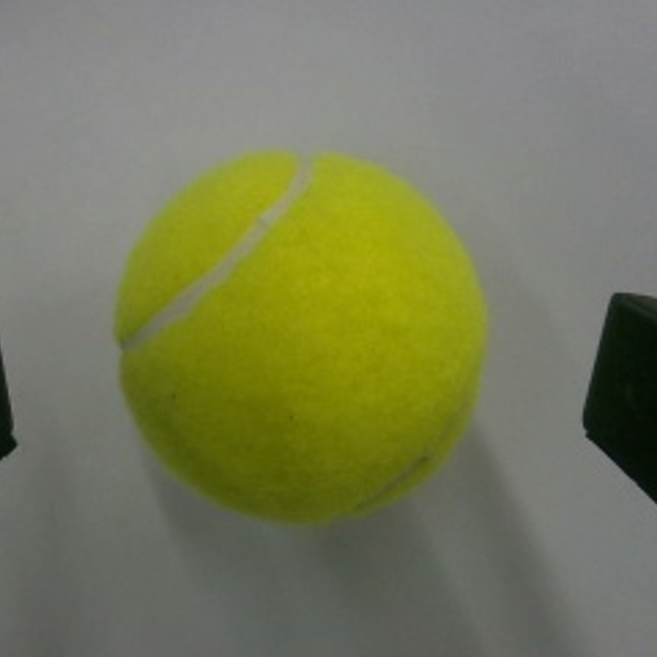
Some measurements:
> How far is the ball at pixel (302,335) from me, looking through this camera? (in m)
0.080 m
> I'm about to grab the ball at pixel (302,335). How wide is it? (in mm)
59 mm
